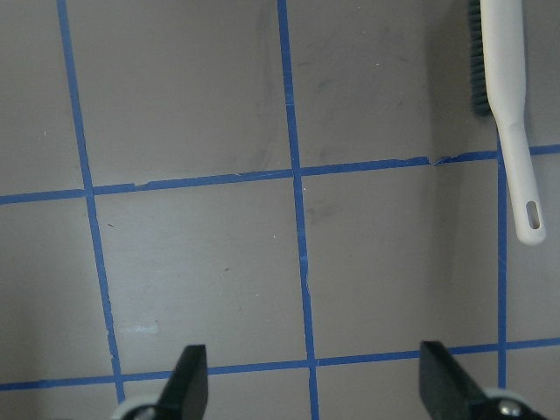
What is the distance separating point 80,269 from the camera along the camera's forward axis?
48.9 centimetres

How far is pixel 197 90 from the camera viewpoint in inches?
17.94

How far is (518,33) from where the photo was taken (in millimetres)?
395

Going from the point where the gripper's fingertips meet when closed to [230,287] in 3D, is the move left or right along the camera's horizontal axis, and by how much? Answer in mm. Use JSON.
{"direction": "left", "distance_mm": 74}

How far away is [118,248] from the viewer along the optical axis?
0.485m

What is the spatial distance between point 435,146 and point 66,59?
426 millimetres

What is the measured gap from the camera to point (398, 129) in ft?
1.516

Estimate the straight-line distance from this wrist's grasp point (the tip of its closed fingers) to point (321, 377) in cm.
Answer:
38.4

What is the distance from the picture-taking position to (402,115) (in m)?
0.459

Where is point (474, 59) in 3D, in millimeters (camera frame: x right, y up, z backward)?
(213, 168, -447)

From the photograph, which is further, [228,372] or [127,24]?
[228,372]

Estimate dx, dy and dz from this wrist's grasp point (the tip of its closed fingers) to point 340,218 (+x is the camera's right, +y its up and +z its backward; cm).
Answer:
(5.8, 5.0, -31.8)

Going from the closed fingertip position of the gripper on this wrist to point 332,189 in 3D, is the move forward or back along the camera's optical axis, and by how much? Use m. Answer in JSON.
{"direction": "forward", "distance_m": 0.313}

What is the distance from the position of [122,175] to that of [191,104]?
4.51 inches

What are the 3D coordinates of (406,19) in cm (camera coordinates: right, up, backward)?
(13.7, 21.0, -44.3)

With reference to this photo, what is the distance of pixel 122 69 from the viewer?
1.482 ft

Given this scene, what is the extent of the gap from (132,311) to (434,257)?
0.372m

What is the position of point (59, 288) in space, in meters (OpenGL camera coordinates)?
(-0.270, -0.094, -0.493)

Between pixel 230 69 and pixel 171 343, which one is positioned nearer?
pixel 230 69

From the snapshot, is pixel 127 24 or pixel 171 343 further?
pixel 171 343

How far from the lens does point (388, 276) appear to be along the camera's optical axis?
0.490 m

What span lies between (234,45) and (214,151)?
0.388ft

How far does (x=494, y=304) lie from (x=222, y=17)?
1.518 feet

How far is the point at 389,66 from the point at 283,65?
0.118m

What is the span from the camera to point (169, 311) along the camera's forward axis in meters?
0.497
